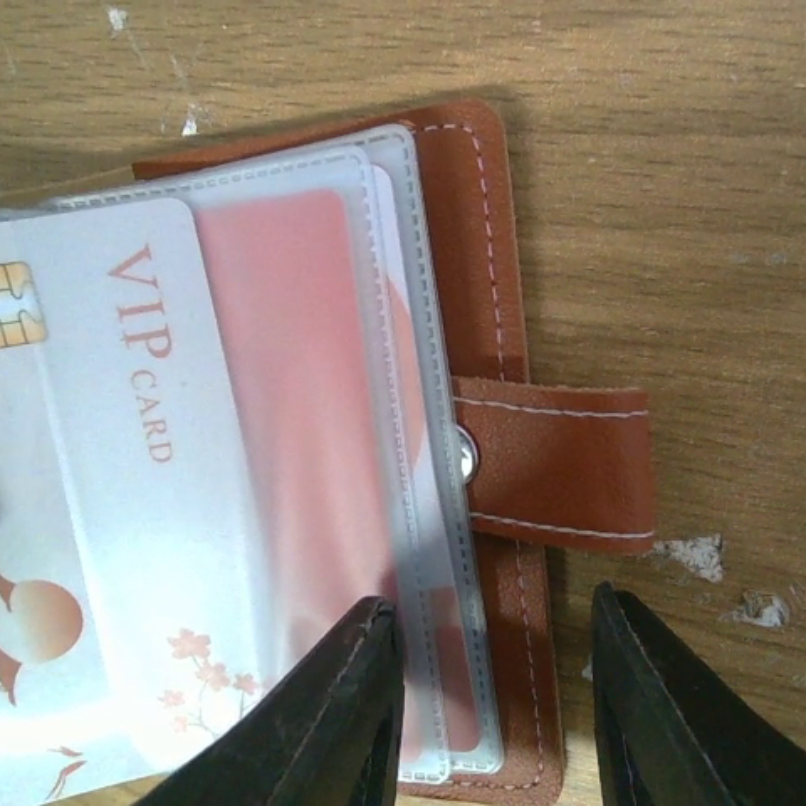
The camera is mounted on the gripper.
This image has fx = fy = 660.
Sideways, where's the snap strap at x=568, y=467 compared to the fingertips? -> 0.9 cm to the right
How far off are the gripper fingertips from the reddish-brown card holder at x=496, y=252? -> 5.4 cm
